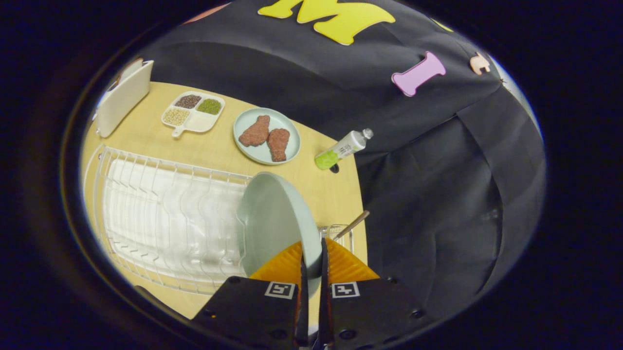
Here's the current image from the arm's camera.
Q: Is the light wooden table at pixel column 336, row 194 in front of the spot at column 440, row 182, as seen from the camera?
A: yep
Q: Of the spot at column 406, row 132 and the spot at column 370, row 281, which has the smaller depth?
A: The spot at column 370, row 281 is closest.
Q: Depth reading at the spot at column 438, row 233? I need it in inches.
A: The camera is 23 in from the spot at column 438, row 233.
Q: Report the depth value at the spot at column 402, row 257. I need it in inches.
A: Approximately 27 in.
